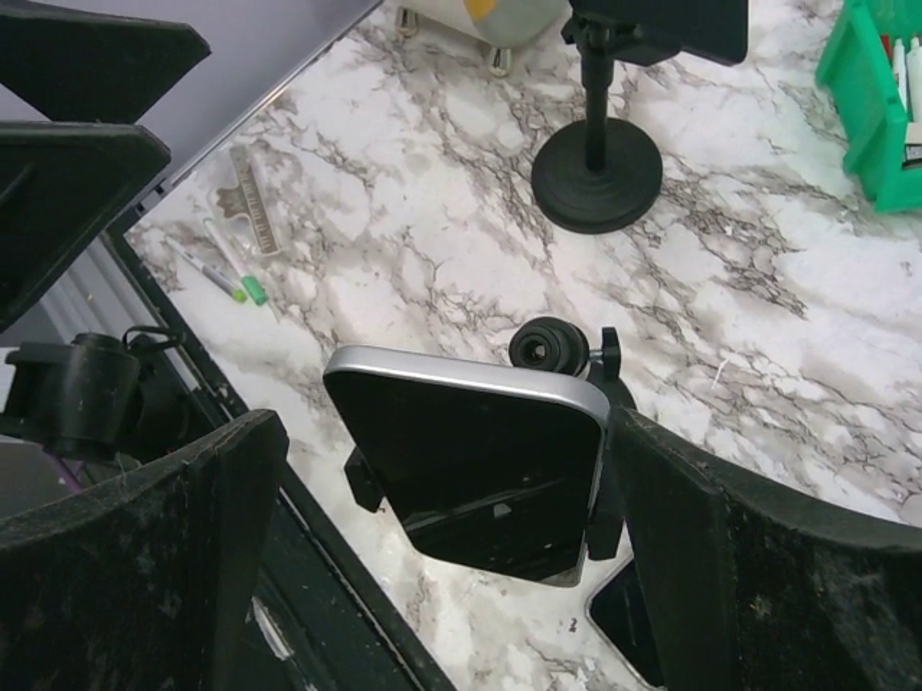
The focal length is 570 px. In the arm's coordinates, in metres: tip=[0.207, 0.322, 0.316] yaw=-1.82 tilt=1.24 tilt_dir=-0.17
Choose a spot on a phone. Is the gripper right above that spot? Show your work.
Phone: pixel (481, 452)
Where the gripper would land: (443, 423)
Error right in the picture ≈ 0.009 m
Error up in the picture ≈ -0.007 m
Picture right, in the arm's axes = (cos(yaw), sin(yaw)) = (cos(-1.82), sin(-1.82)) = (-0.247, -0.969)
Picture up, in the arm's axes = (-sin(yaw), cos(yaw)) = (0.969, -0.247)
Move = error right * picture right + error up * picture up = 0.009 * (-0.247, -0.969) + (-0.007) * (0.969, -0.247) = (-0.009, -0.007) m
Target = tip + move = (0.207, 0.322) + (-0.009, -0.007) = (0.198, 0.315) m
Distance to move = sqrt((-0.009)^2 + (-0.007)^2) = 0.011 m
Lined up (within 0.02 m)? 0.011 < 0.02, so yes
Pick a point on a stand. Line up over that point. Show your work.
Stand: pixel (597, 173)
Where the gripper would land: (443, 423)
Error right in the picture ≈ 0.062 m
Error up in the picture ≈ 0.275 m
Picture right, in the arm's axes = (cos(yaw), sin(yaw)) = (cos(-1.82), sin(-1.82)) = (-0.247, -0.969)
Picture up, in the arm's axes = (-sin(yaw), cos(yaw)) = (0.969, -0.247)
Move = error right * picture right + error up * picture up = 0.062 * (-0.247, -0.969) + 0.275 * (0.969, -0.247) = (0.251, -0.128) m
Target = tip + move = (0.207, 0.322) + (0.251, -0.128) = (0.458, 0.194) m
Distance to move = sqrt(0.251^2 + (-0.128)^2) = 0.282 m
Lined up before the move (within 0.02 m)? 0.282 >= 0.02, so no
